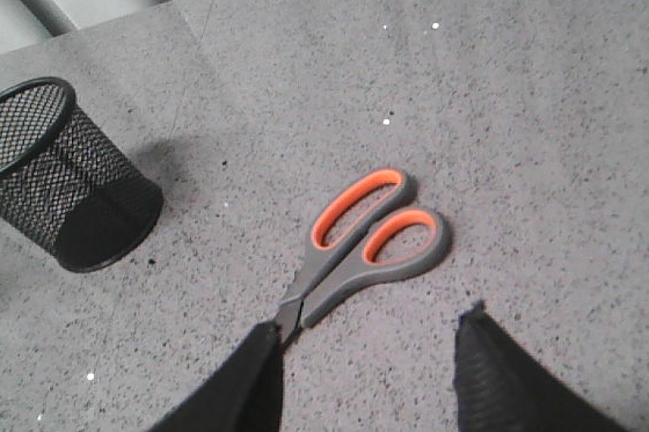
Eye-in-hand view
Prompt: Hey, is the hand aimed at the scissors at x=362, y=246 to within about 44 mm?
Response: No

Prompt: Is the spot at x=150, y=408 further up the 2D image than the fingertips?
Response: No.

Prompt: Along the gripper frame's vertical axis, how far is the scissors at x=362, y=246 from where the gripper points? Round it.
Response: You'd move 6 cm down.

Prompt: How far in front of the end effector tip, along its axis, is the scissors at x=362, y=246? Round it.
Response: Close to 18 cm.

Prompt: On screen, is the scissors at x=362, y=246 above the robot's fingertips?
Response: Yes.

